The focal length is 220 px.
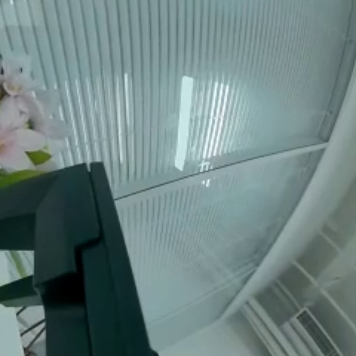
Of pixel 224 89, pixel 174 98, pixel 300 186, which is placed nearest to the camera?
pixel 174 98

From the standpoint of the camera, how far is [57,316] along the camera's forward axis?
0.072 meters

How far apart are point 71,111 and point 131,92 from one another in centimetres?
14.0

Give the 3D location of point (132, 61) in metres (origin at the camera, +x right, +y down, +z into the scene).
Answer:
(-0.082, -0.252, 0.485)

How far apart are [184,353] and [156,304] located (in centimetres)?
149.5

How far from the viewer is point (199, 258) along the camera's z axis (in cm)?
114.1

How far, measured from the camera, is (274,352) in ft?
6.763

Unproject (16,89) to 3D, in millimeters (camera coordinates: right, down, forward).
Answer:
(-120, -81, 156)

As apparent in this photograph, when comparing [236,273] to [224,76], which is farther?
[236,273]

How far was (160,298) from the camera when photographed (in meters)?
1.159

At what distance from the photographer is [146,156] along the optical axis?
2.051ft

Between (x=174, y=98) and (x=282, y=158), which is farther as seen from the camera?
(x=282, y=158)

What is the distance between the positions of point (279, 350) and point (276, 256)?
3.877 ft

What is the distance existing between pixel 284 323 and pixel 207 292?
1.423 metres

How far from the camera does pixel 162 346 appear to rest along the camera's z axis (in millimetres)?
1934

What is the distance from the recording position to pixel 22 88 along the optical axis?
0.534ft

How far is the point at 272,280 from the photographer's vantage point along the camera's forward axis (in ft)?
8.906
